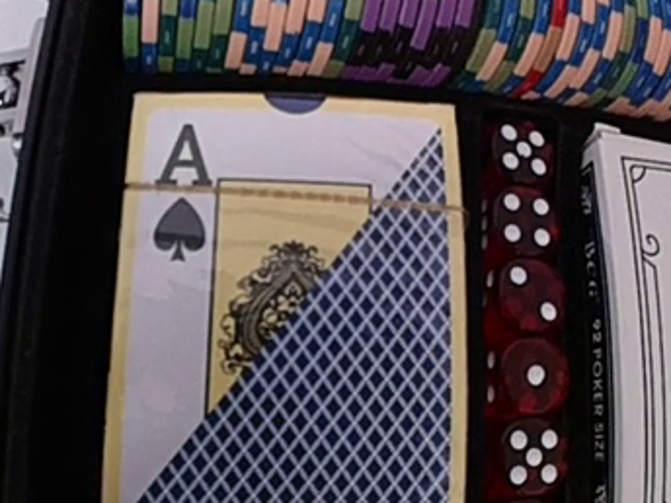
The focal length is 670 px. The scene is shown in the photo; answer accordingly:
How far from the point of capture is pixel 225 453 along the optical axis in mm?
108

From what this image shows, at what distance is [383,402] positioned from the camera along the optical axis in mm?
114

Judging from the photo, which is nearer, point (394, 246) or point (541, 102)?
point (394, 246)

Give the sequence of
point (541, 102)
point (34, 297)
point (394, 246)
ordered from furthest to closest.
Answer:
point (541, 102) > point (394, 246) > point (34, 297)

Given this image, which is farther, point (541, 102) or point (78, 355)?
point (541, 102)

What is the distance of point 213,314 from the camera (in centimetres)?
11.5

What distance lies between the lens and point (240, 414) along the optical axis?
0.361ft

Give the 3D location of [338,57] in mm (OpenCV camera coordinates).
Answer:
(1, -39, 132)

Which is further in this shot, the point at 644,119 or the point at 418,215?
the point at 644,119

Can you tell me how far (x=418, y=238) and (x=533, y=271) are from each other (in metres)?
0.03

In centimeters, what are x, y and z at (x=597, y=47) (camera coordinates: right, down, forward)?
(5.7, -4.4, 13.1)

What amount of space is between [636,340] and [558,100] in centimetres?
5.5

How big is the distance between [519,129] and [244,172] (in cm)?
6.3

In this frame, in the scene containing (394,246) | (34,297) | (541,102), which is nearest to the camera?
(34,297)

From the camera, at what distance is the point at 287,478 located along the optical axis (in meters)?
0.11

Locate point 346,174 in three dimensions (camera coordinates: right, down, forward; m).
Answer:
(0.002, -0.014, 0.125)

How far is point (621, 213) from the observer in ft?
0.44

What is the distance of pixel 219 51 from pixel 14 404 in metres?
0.08

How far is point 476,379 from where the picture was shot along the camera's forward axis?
0.12 m

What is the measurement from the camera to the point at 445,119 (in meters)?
0.13

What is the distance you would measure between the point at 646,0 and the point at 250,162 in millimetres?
94

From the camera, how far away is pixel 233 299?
4.55 inches
